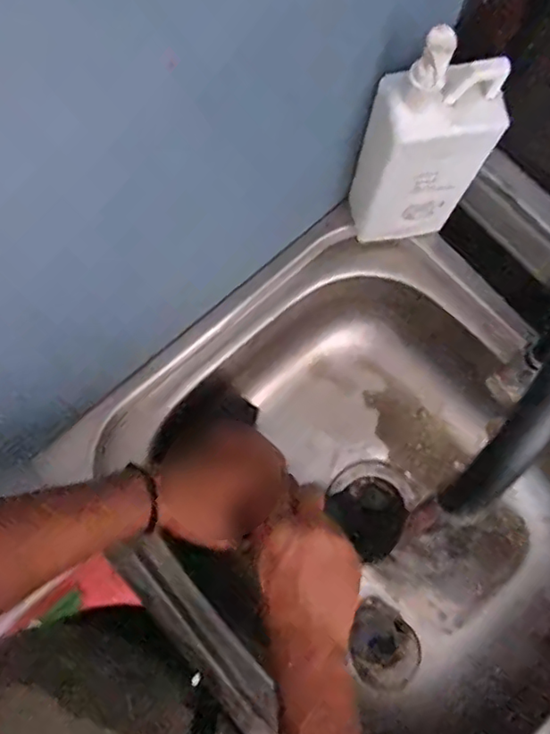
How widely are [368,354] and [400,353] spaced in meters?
0.039

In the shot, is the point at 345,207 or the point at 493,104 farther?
the point at 345,207

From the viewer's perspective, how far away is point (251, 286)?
2.032ft

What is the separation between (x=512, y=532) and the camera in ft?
2.189

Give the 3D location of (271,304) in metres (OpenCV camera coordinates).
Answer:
(-0.003, -0.067, 0.612)

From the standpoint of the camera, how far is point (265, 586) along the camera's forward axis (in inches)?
16.37

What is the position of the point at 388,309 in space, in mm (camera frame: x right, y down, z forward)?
(137, -69, 695)

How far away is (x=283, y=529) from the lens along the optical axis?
0.427m

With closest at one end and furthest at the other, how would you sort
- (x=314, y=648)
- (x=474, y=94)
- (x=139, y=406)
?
(x=314, y=648)
(x=474, y=94)
(x=139, y=406)

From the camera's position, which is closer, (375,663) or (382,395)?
(375,663)

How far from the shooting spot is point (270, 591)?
41.3 cm

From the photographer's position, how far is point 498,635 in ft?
2.159

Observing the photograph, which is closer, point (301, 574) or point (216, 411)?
point (301, 574)

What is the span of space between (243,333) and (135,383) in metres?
0.122

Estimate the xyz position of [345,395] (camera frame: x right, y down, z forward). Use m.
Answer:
(0.089, 0.035, 0.721)

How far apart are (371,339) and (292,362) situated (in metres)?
0.101

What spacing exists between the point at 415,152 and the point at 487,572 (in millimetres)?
476

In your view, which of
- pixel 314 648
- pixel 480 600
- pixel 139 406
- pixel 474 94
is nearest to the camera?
pixel 314 648

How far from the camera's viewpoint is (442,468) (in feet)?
2.288

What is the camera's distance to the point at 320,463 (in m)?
0.706

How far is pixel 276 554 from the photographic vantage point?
0.418m

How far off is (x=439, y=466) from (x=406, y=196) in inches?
13.10

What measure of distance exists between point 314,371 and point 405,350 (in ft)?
0.373
